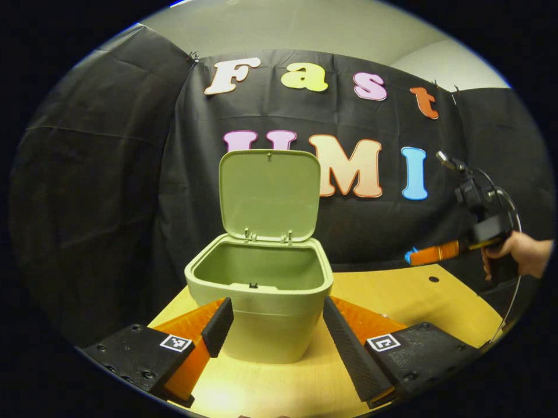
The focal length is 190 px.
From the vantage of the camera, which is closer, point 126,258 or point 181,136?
point 126,258

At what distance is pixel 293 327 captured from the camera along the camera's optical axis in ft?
0.675

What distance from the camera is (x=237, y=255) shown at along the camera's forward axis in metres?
0.387

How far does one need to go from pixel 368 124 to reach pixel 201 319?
91.1 centimetres

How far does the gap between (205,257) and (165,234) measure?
703 mm

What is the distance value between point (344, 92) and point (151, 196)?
41.90 inches

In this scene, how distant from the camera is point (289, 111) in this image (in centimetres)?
69.9

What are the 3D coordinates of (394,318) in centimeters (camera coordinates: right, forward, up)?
(34.3, 36.8, -36.6)

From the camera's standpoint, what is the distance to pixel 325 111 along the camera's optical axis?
69.3 cm

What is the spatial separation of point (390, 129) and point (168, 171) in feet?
3.543

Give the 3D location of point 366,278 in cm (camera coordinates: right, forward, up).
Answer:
(33.6, 60.2, -30.4)

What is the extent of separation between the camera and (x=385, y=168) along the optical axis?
699 millimetres

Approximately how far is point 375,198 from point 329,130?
15.32 inches

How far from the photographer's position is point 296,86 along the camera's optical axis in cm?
68.6

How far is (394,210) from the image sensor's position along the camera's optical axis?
72.2cm

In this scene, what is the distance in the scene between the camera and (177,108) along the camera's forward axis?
2.301 ft

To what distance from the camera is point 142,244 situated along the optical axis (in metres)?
0.650

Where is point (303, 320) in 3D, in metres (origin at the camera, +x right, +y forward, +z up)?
(0.032, 0.203, -0.170)

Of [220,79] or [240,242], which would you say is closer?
[240,242]

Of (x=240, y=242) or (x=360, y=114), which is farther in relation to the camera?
(x=360, y=114)

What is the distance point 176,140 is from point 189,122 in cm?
12.0

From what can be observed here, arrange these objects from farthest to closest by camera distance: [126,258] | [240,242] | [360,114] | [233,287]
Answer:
[360,114], [126,258], [240,242], [233,287]

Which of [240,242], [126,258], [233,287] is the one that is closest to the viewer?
[233,287]
